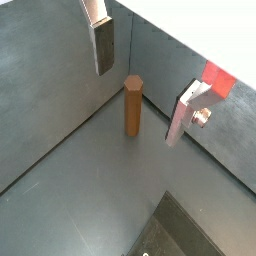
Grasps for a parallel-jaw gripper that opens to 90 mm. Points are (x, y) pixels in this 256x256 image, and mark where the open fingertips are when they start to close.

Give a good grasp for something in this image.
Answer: [[118, 98], [147, 100]]

